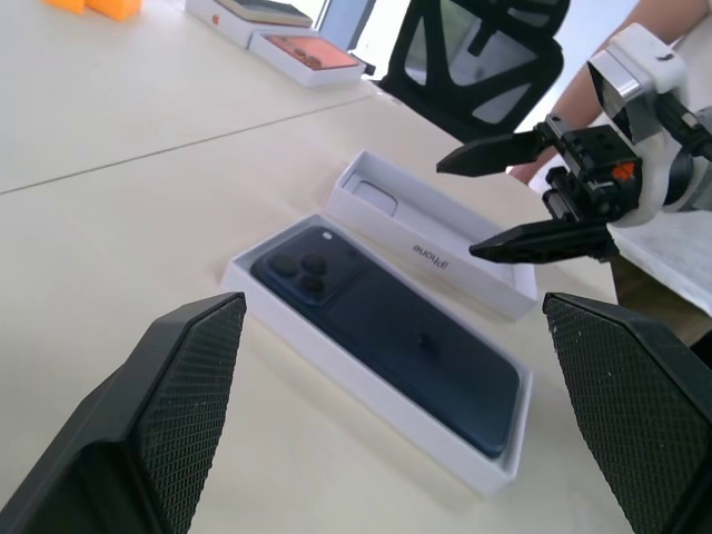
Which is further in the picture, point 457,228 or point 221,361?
point 457,228

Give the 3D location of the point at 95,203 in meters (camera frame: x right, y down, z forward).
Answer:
(-0.138, -0.036, 0.227)

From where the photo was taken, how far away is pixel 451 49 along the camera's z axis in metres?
1.260

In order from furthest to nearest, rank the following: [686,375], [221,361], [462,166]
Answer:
[462,166], [221,361], [686,375]

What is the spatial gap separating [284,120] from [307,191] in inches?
4.62

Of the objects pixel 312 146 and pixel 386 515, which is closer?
pixel 386 515

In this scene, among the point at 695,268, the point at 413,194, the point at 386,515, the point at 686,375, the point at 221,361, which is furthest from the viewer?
the point at 695,268

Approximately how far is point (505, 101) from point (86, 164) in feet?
4.202

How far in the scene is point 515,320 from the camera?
34.5 centimetres

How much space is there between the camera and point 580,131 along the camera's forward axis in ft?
0.891

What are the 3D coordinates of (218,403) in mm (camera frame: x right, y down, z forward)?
(-27, 26, 84)

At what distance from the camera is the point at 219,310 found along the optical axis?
88mm

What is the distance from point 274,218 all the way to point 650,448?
0.832 feet

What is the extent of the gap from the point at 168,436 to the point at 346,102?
0.530 m

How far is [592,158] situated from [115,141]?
29.0cm

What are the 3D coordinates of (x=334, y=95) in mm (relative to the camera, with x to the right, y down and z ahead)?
(-29, -216, 537)

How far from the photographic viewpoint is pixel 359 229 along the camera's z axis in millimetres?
333

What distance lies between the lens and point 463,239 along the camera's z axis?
1.292 ft

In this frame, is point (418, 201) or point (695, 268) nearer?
point (418, 201)

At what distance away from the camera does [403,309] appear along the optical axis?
10.02 inches

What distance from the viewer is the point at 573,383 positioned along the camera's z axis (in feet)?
0.297

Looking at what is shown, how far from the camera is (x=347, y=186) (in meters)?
0.365

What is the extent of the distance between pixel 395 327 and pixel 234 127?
0.223 meters
